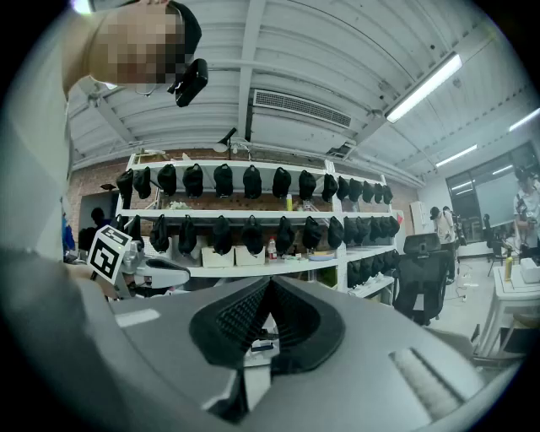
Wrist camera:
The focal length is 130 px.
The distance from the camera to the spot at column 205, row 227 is 137.5 centimetres.
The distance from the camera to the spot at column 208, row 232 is 137.6 centimetres.
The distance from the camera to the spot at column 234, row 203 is 158.0 centimetres.
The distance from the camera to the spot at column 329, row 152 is 194.5 centimetres.
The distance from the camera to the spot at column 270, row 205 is 168.4 centimetres.
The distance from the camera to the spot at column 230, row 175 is 87.7 centimetres.
